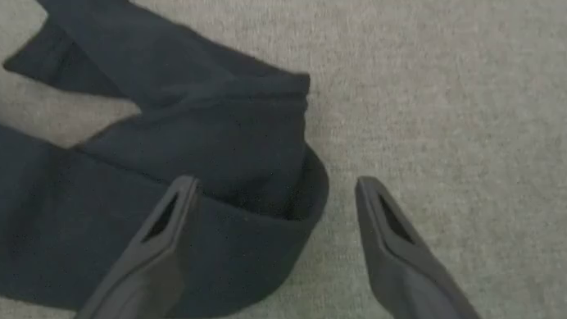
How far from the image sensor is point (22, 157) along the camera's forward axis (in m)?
0.132

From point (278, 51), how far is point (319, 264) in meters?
0.090

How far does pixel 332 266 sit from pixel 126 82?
102 mm

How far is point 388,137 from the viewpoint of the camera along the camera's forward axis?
0.158 meters

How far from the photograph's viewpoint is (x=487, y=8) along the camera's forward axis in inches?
7.31

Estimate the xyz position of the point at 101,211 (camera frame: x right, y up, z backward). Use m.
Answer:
(-0.060, -0.017, -0.132)

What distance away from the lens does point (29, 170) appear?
0.131 meters

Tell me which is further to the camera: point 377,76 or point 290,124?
point 377,76

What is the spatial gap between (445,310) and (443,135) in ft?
0.329

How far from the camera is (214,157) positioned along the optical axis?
135 mm

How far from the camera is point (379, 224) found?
9.2 centimetres

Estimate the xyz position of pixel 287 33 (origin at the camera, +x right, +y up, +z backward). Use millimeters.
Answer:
(1, 56, -177)

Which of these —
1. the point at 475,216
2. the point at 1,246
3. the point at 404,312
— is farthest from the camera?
the point at 475,216

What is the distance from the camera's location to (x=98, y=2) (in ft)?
0.535

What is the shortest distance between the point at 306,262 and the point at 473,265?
0.189ft

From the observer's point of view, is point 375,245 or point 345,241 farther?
point 345,241

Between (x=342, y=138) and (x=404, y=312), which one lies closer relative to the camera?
(x=404, y=312)

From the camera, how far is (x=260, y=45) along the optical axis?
17.4 centimetres

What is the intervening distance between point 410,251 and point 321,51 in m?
0.111

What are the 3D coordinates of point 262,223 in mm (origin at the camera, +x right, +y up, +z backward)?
(-7, -20, -125)

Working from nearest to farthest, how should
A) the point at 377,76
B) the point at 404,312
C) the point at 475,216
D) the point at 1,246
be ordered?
the point at 404,312, the point at 1,246, the point at 475,216, the point at 377,76

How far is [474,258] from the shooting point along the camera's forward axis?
0.469 feet

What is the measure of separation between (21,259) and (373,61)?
0.488 ft
